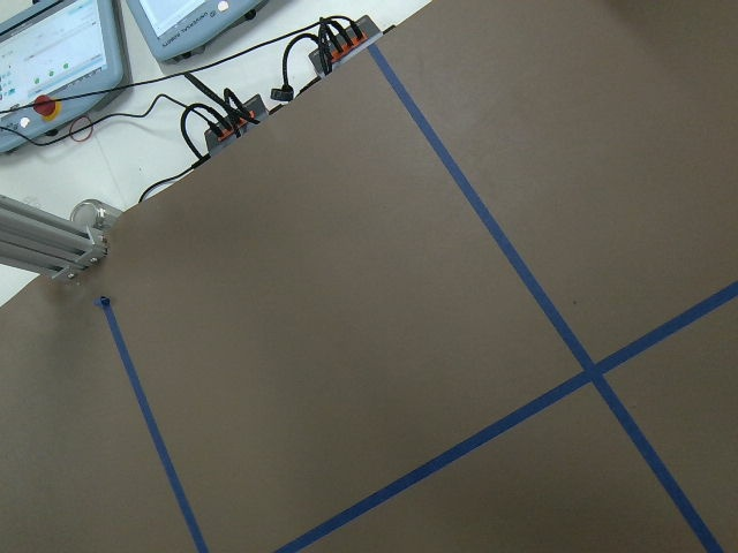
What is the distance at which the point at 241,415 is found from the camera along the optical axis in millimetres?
528

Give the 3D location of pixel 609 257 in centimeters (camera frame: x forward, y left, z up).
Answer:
(46.4, -20.8, 1.5)

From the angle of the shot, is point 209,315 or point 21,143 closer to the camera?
point 209,315

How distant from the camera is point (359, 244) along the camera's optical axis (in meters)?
0.532

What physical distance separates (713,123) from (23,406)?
2.497ft

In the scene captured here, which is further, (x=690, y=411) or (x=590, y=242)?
(x=590, y=242)

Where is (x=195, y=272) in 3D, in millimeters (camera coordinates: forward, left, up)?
(577, 189, 3)

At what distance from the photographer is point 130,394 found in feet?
1.864

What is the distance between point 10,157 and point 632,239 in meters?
0.895

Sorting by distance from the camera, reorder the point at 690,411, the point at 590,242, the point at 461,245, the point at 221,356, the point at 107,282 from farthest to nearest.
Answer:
the point at 107,282 → the point at 221,356 → the point at 461,245 → the point at 590,242 → the point at 690,411

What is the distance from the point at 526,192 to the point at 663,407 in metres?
0.215

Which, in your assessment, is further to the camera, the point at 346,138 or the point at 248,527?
the point at 346,138

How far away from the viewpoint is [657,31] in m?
0.494

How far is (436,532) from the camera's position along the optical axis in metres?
0.456

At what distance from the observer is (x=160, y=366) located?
0.565 meters

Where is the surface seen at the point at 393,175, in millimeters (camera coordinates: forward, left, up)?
(537, -24, 100)

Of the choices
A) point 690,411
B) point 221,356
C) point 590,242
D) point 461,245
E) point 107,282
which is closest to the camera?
point 690,411

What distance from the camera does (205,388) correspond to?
1.789 feet

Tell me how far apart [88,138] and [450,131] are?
0.576 meters

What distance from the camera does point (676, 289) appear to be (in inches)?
17.49

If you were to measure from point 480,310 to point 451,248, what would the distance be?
65 millimetres

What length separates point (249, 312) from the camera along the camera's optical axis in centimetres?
55.0

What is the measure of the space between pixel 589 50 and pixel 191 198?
0.439m
